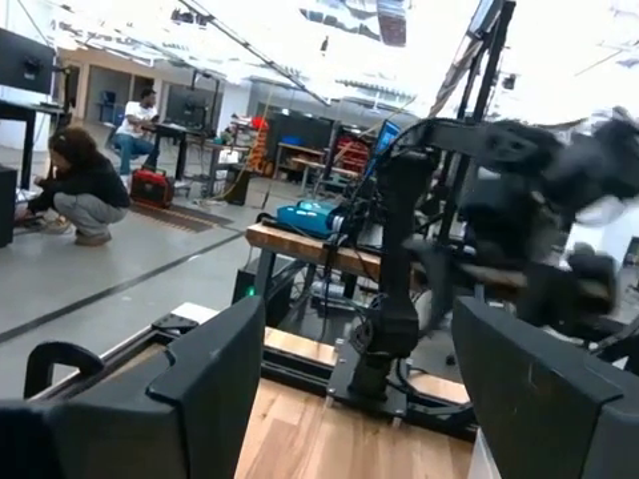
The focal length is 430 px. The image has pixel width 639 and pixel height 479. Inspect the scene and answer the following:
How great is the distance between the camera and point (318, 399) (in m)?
0.679

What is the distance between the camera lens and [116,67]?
5.192m

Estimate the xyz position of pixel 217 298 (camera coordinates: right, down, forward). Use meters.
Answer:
(-0.728, 0.425, 3.101)

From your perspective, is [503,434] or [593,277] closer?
[503,434]

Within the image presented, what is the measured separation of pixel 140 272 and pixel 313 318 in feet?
4.664

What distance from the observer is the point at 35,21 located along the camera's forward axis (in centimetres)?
454.1

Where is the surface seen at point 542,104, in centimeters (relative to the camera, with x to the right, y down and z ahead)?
(248.4, -150.4, 472.9)

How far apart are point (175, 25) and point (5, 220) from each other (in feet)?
10.862

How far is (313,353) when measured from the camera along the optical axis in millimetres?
803

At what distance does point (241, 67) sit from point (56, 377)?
5.272 m

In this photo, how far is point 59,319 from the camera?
235.7 centimetres

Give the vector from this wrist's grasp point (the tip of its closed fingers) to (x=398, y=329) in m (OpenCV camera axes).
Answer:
(0.107, 0.115, 0.535)

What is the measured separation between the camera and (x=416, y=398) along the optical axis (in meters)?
0.686

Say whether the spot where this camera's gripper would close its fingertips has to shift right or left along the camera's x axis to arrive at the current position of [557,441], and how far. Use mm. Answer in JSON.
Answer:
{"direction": "right", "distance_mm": 25}

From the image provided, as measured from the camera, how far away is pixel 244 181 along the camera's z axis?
5526 mm

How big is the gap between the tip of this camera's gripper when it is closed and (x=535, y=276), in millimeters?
328

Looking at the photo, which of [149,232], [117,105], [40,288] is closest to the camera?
[40,288]

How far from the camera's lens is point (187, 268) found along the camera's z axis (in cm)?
356.9

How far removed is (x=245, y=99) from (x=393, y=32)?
193.1 cm

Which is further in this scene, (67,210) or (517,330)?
(67,210)

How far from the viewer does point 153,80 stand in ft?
17.211

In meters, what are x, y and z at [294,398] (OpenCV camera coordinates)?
(-0.038, 0.248, 0.669)

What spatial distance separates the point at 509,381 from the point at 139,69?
5.966 meters

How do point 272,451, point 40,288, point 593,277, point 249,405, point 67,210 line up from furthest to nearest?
point 67,210 → point 40,288 → point 272,451 → point 593,277 → point 249,405

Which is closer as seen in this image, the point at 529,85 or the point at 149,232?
the point at 149,232

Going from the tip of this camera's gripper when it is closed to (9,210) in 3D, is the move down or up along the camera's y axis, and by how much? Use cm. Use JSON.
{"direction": "up", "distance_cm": 22.5}

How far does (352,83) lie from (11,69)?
3372 millimetres
